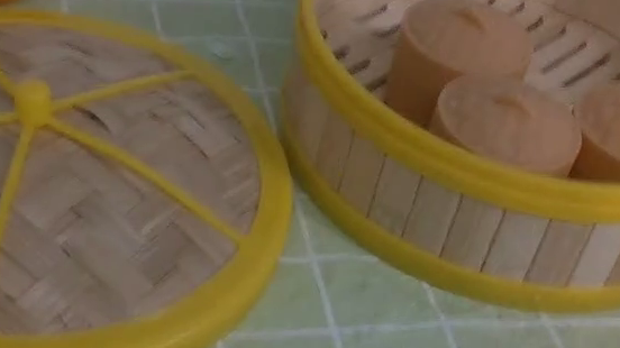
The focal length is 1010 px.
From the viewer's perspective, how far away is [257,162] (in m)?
0.450

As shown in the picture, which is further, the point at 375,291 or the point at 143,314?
the point at 375,291

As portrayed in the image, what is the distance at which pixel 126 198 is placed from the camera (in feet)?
1.315

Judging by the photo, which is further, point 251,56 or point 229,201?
point 251,56

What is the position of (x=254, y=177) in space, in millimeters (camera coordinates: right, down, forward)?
(-24, 2, 442)

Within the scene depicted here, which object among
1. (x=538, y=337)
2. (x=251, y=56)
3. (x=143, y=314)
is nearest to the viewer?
(x=143, y=314)

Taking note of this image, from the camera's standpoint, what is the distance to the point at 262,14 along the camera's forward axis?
0.571 metres

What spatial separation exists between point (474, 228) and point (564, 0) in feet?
0.652

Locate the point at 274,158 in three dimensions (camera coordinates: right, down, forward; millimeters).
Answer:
(-16, -7, 457)

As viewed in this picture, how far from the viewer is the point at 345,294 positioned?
42.5 cm

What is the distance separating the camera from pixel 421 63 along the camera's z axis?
1.479ft

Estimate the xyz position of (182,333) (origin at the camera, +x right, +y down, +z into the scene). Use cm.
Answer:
(-4.7, 5.9, 37.2)

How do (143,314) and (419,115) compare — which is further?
(419,115)

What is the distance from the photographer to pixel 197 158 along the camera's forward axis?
0.433m

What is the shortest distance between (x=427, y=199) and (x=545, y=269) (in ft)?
0.192

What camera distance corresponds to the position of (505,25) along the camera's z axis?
46.9 centimetres

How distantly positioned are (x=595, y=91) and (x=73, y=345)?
0.249m

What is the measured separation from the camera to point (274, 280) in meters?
0.423

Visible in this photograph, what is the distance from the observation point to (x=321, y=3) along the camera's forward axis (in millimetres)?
490

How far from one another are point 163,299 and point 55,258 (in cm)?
4.3

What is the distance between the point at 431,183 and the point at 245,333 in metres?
0.097

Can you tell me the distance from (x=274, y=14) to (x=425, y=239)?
0.198 metres

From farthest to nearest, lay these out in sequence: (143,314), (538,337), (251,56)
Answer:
(251,56), (538,337), (143,314)
